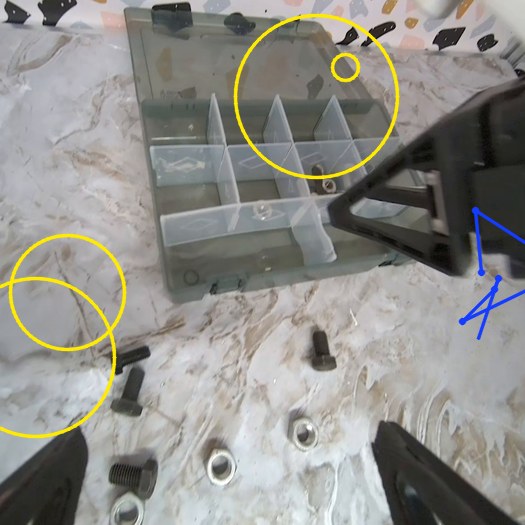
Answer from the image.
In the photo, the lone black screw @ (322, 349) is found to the right of the gripper.
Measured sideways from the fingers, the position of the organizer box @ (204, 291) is 2 cm to the left.
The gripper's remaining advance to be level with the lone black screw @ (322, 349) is 16 cm.
